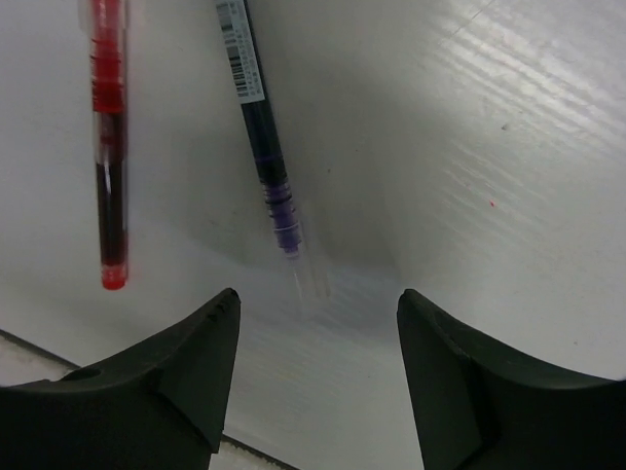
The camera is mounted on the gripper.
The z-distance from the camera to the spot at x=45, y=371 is 20.8 cm.
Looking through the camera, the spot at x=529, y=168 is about 12.8 cm away.
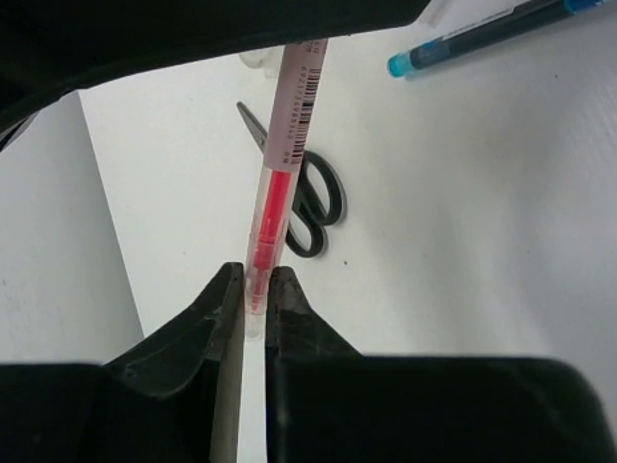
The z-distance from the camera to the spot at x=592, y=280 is 17.7 cm.
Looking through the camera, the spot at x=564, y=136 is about 17.5 cm away.
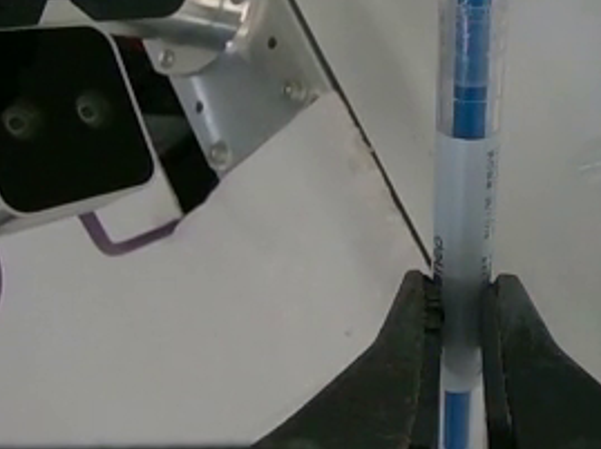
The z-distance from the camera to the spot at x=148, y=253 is 53.3 cm.
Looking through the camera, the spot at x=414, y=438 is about 8.1 cm away.
